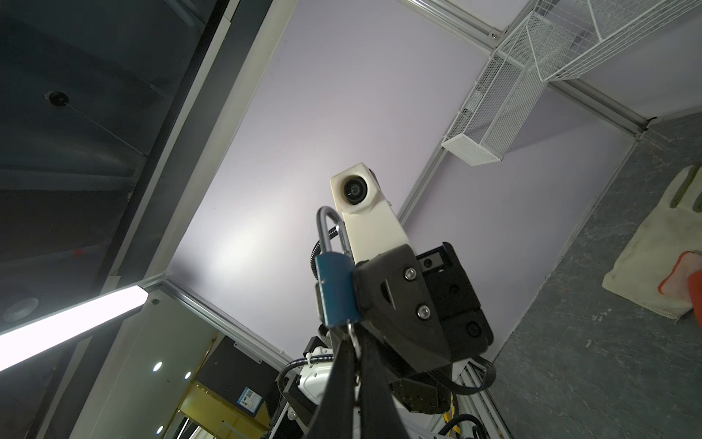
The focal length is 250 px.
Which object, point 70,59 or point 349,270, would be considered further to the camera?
point 70,59

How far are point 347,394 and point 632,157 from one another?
83.8cm

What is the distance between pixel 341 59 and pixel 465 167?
0.445 meters

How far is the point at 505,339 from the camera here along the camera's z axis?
2.205 feet

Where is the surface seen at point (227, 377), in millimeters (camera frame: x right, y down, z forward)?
(-426, 518, 820)

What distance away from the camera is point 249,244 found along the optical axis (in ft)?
2.433

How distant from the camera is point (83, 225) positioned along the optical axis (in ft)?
6.393

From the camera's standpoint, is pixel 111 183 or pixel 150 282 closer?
pixel 150 282

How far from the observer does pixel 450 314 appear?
0.155 metres

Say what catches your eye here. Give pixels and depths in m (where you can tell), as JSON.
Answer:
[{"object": "silver shackle", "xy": [329, 231]}, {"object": "padlock", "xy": [336, 289], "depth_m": 0.092}, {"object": "silver key", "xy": [353, 338], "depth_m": 0.090}]

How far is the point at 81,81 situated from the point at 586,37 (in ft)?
8.747

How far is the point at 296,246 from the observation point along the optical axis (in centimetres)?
72.7

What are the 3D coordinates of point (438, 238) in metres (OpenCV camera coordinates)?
(0.234, 0.071, 0.686)

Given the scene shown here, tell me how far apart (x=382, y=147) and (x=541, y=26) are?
0.397 meters

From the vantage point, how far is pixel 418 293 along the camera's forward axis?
0.467 feet

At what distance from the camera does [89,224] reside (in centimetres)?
198.9

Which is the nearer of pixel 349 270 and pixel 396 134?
pixel 349 270

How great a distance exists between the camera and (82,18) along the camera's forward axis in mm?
1586
